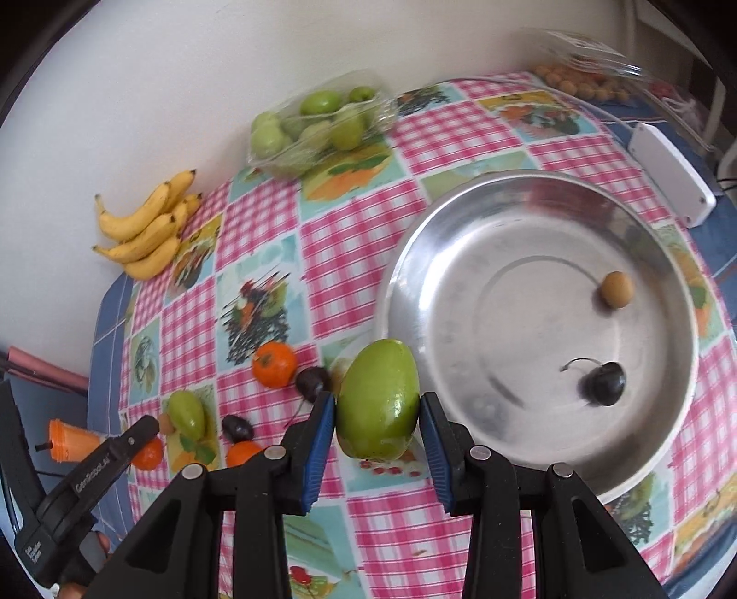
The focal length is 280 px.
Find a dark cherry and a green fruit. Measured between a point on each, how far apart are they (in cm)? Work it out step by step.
Dark cherry: pixel (605, 383), depth ≈ 12.8 cm
Green fruit: pixel (377, 408), depth ≈ 10.9 cm
Offset across the image ≈ 14.0 cm
Depth offset = 12.8 - 10.9 = 1.9 cm
Straight-line distance = √(offset across the image² + depth offset²) = √(14.0² + 1.9²) = 14.1 cm
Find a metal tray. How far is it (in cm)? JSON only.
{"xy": [489, 292], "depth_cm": 19.1}
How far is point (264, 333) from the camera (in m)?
0.25
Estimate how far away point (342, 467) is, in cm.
18.7
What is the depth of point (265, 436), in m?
0.22
